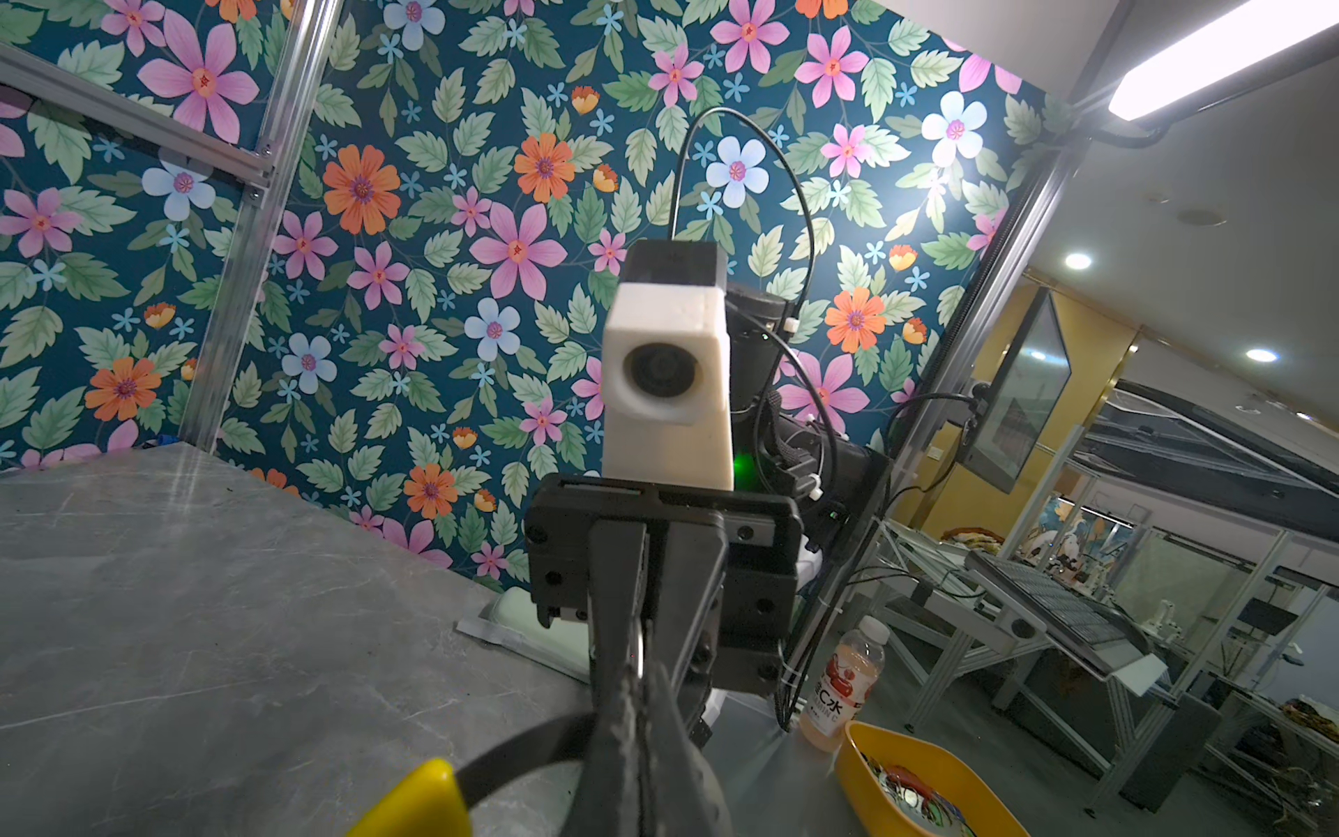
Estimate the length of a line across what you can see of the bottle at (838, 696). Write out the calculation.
True size ≈ 19.9 cm
Opposite edges: (813, 744), (879, 621)
Apparent size = √((879 − 813)² + (744 − 621)²) = 140 px
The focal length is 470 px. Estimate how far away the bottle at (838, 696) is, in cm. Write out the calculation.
Distance from the camera = focal length × true size / apparent size = 470 × 19.9 / 140 = 66.8 cm
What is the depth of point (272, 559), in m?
0.576
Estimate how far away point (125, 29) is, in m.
0.484
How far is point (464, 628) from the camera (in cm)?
60.7
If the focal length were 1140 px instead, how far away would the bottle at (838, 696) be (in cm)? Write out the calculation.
Distance from the camera = focal length × true size / apparent size = 1140 × 19.9 / 140 = 162.0 cm
